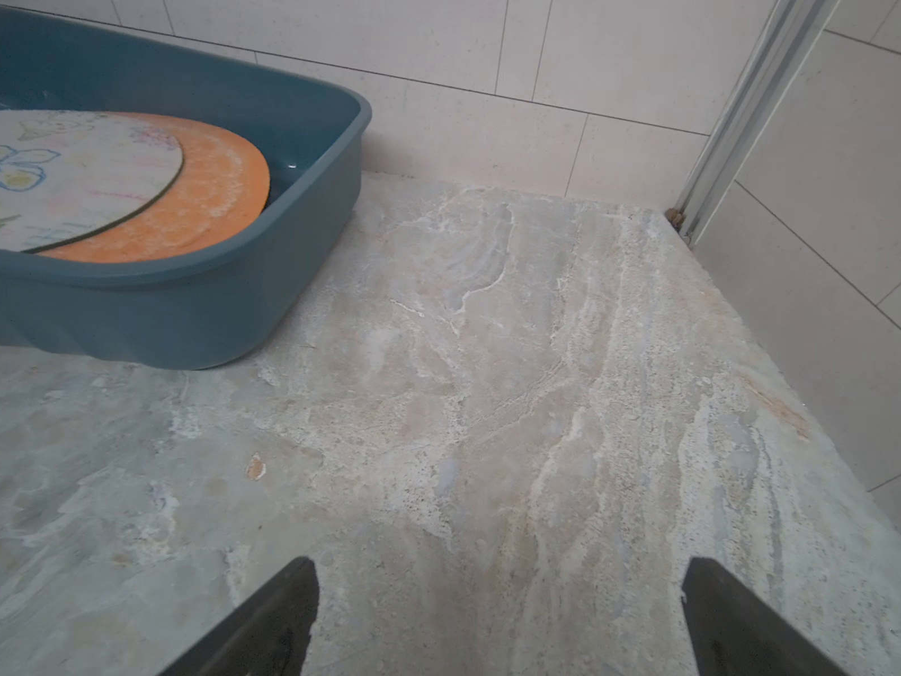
(1) If the hand keeps moving straight where it points, how far until the fingertips are level with the pale butterfly coaster near (70, 170) in mm?
Solution: 197 millimeters.
(2) Relative to the gripper, where exactly is the orange coaster near (217, 195): left/right, above/below, ahead/behind in mm?
Solution: 192 millimeters to the left, 62 millimeters up, 205 millimeters forward.
(3) In the wrist camera image, what side-to-side and up-down translation aligns the tool tip with the pale butterfly coaster near (70, 170) in mm?
Solution: 275 millimeters to the left, 78 millimeters up.
